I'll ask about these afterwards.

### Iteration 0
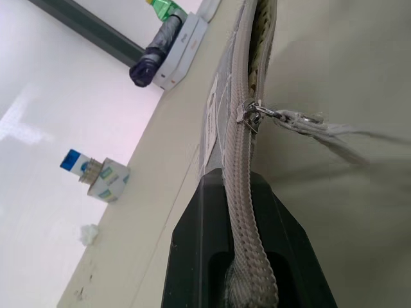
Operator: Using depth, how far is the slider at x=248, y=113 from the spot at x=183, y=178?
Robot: 23.4 cm
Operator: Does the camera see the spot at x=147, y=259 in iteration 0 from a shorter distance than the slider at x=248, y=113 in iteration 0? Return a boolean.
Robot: false
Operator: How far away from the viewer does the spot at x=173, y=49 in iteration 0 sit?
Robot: 55.4 cm

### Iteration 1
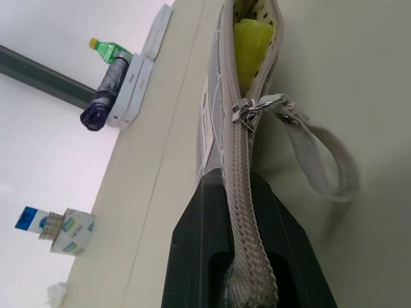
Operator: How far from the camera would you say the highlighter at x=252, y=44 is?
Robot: 11.4 cm
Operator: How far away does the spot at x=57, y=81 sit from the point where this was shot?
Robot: 86.4 cm
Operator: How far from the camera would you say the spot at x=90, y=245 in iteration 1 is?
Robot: 48.8 cm
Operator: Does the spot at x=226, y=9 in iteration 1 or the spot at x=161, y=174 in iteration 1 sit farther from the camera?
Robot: the spot at x=161, y=174 in iteration 1
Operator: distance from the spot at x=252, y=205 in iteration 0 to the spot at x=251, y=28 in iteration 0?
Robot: 6.5 cm
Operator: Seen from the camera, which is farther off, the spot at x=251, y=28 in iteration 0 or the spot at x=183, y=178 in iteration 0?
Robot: the spot at x=183, y=178 in iteration 0
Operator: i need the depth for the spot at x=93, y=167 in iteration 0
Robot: 52.6 cm
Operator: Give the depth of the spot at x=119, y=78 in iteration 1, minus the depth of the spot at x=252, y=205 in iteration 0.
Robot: 53.7 cm
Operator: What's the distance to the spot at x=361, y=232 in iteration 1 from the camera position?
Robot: 9.0 cm
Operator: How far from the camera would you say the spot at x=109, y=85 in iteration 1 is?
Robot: 58.3 cm
